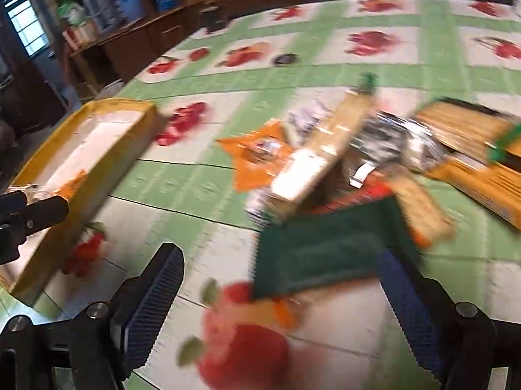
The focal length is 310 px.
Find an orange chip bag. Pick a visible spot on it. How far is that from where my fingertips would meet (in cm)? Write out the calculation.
Where the fingertips would meet: pixel (282, 250), depth ≈ 12.9 cm
Orange chip bag: pixel (259, 154), depth ≈ 25.6 cm
Forward = object depth - fingertip depth = 25.6 - 12.9 = 12.7 cm
Right of the fingertips ≈ -1.8 cm
Down from the fingertips ≈ -4.6 cm
Distance = √(forward² + right² + down²) = √(12.7² + (-1.8)² + (-4.6)²) = 13.6 cm
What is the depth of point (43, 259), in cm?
23.2
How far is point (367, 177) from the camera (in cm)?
21.2
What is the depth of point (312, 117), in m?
0.272
